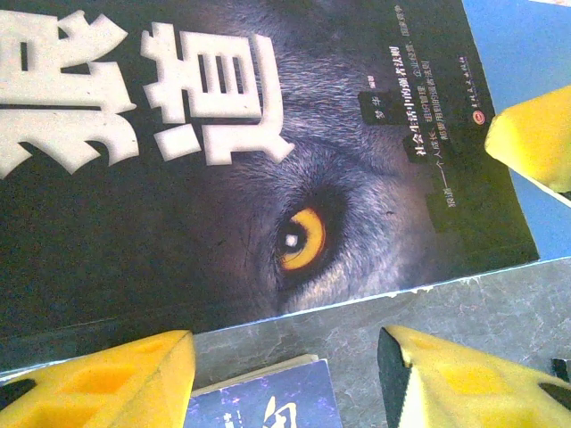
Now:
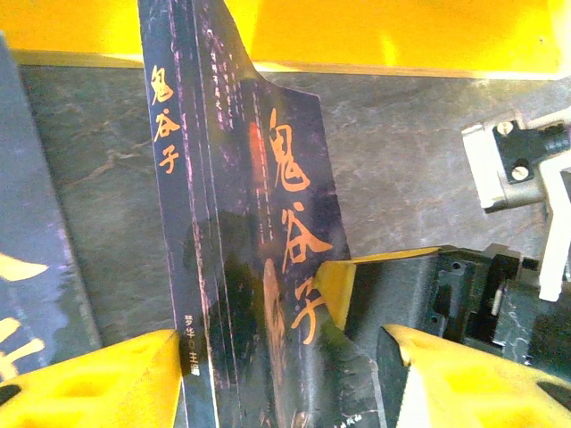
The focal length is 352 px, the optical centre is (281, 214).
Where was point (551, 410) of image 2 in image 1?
on the gripper
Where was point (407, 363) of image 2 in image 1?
on the gripper
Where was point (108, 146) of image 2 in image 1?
hidden
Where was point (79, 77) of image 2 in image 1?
hidden
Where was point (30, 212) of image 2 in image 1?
out of view
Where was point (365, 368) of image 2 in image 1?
out of view
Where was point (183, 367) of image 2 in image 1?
on the gripper
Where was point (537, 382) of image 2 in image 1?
on the gripper
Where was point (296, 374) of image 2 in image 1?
out of view
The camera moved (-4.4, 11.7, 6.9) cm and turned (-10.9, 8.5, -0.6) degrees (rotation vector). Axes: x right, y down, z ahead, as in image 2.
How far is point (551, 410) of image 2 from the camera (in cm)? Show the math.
Same point in image 1: it moves with the camera, so can't triangulate
Depth by eye: about 5.5 cm
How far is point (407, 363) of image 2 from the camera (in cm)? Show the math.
Same point in image 1: it moves with the camera, so can't triangulate
Depth by eye: about 7.2 cm
